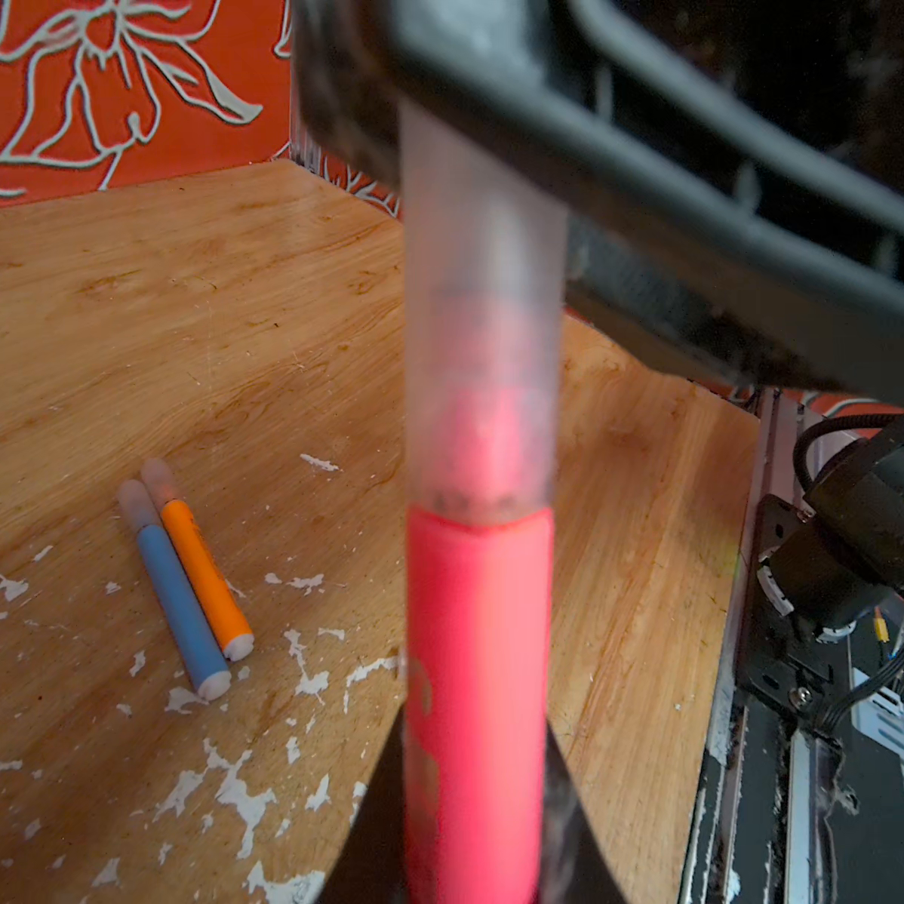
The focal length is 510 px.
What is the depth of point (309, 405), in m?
0.403
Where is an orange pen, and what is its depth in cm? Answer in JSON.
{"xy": [217, 601], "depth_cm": 26.6}
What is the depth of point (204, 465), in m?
0.338
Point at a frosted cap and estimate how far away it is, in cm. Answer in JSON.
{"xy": [137, 507], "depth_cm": 29.2}
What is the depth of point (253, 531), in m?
0.315
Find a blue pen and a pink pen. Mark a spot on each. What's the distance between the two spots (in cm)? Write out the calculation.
Blue pen: at (202, 658), depth ≈ 24.6 cm
Pink pen: at (494, 504), depth ≈ 4.7 cm
Gap across the image ≈ 15.9 cm
Depth gap = 24.6 - 4.7 = 19.9 cm
Total distance = √(gap across the image² + depth gap²) = √(15.9² + 19.9²) = 25.5 cm
